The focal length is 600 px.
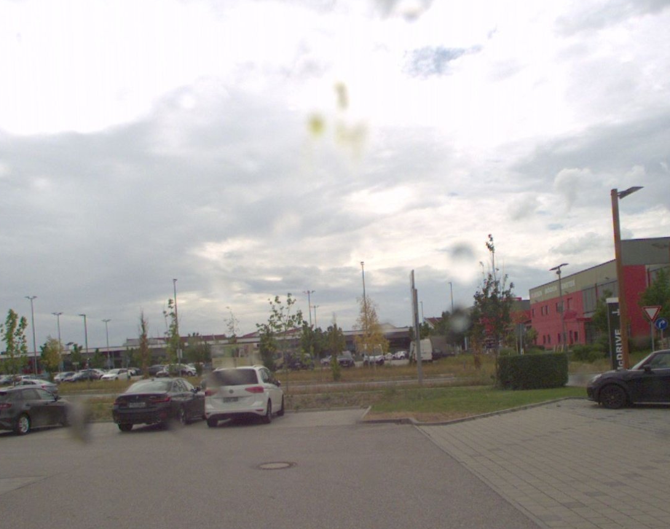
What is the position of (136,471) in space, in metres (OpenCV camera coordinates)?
(-3.03, 3.10, 8.65)

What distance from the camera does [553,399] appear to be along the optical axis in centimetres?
1706

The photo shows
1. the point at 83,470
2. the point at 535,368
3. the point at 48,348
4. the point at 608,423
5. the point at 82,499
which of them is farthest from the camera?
the point at 48,348

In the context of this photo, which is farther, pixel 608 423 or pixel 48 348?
pixel 48 348

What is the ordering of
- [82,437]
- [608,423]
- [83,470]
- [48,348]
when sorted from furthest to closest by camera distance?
[48,348] → [82,437] → [608,423] → [83,470]

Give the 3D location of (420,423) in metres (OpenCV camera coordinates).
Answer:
(1.95, 3.57, 13.22)

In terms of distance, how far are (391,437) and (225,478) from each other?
445 centimetres

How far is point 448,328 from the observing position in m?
77.9

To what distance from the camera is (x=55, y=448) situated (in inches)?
503

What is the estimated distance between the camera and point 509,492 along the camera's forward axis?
6.41 metres

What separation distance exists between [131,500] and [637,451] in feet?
23.5

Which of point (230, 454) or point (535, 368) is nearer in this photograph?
point (230, 454)

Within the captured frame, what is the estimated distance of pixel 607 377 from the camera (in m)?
14.8

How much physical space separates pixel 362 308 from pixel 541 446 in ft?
146

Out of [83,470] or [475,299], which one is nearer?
[83,470]

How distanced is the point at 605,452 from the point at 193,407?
430 inches

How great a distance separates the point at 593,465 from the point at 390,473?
268 cm

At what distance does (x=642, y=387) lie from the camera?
14.3 meters

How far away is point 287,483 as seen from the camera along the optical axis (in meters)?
7.24

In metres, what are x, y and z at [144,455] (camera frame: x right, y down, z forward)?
(-3.46, 3.40, 10.34)

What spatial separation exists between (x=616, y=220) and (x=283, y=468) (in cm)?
1368

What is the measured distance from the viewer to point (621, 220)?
706 inches

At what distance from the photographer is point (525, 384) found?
76.3 ft
